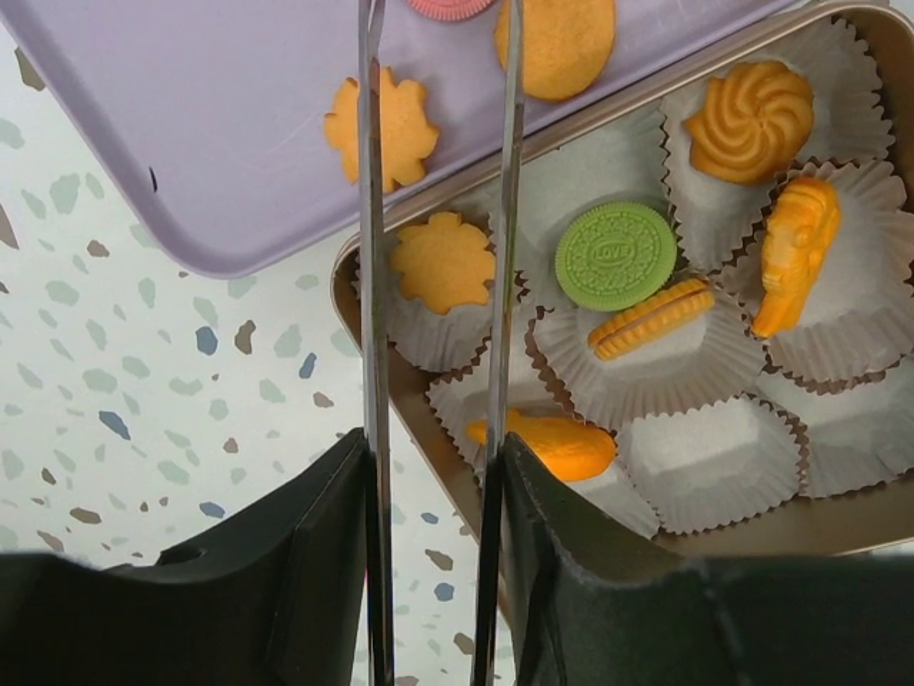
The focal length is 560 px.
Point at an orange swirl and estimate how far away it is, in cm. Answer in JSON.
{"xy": [750, 120], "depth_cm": 18.8}
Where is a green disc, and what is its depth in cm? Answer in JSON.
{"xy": [614, 256], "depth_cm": 20.3}
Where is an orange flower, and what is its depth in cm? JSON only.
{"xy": [444, 260], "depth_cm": 22.4}
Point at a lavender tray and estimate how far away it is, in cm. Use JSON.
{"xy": [216, 129], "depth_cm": 22.9}
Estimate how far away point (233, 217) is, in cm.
24.5
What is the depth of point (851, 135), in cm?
18.4
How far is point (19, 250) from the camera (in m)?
0.272
